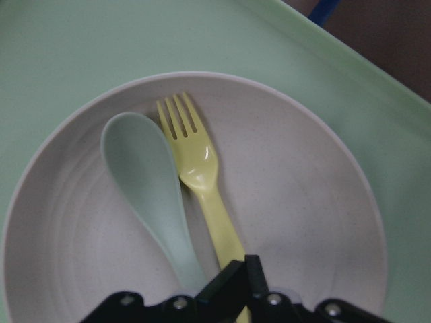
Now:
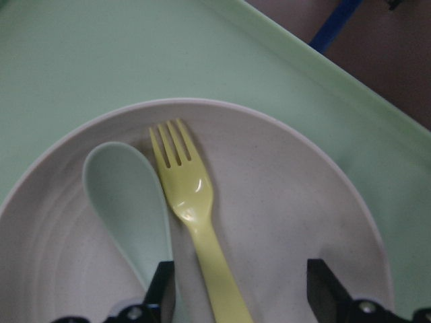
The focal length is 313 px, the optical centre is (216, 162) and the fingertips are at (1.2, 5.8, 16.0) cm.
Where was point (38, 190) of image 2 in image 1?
[54, 162]
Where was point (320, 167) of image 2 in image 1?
[318, 135]
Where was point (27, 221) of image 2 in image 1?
[45, 191]
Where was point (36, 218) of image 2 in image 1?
[53, 188]
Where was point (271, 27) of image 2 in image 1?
[271, 1]
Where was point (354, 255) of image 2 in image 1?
[350, 217]
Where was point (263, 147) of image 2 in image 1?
[264, 118]
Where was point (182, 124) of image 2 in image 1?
[187, 98]
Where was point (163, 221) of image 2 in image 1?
[175, 188]
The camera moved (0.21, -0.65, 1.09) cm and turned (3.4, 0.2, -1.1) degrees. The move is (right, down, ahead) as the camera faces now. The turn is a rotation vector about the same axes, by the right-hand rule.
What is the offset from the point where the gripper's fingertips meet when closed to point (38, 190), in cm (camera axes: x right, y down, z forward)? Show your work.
Same point in image 1: (54, 162)
Lens distortion: small
With the camera's turn undone = (54, 162) rotated by (-3.4, -0.2, 1.1) degrees = (52, 177)
Disparity in x = 52 − 38 = 14 px
Pixels from centre = 52 − 216 = -164 px
Depth = (focal length × move right − pixels from centre × move ahead) ÷ disparity = (313 × 0.21 − (-164) × 1.09) ÷ 14 = (65.73 − (-178.76)) ÷ 14 = 244.49 ÷ 14 = 17.5 cm
Right of the camera = (x − centre x) × depth ÷ focal length = (38 − 216) × 17.5 ÷ 313 = -10.0 cm
Down from the camera = (y − centre y) × depth ÷ focal length = (190 − 162) × 17.5 ÷ 313 = 1.6 cm
From the fingertips = (right, down, depth) − fingertips = (-10.0, 1.6, 17.5) − (1.2, 5.8, 16.0) = (-11.2, -4.2, 1.5) cm
Would the fingertips close on that exact spot? no
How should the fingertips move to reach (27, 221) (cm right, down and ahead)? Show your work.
Same point in image 1: (45, 191)
Lens distortion: small
With the camera's turn undone = (45, 191) rotated by (-3.4, -0.2, 1.1) degrees = (42, 207)
Disparity in x = 42 − 27 = 15 px
Pixels from centre = 42 − 216 = -174 px
Depth = (focal length × move right − pixels from centre × move ahead) ÷ disparity = (313 × 0.21 − (-174) × 1.09) ÷ 15 = (65.73 − (-189.66)) ÷ 15 = 255.39 ÷ 15 = 17.0 cm
Right of the camera = (x − centre x) × depth ÷ focal length = (27 − 216) × 17.0 ÷ 313 = -10.3 cm
Down from the camera = (y − centre y) × depth ÷ focal length = (221 − 162) × 17.0 ÷ 313 = 3.2 cm
From the fingertips = (right, down, depth) − fingertips = (-10.3, 3.2, 17.0) − (1.2, 5.8, 16.0) = (-11.5, -2.6, 1.0) cm
Would the fingertips close on that exact spot? no
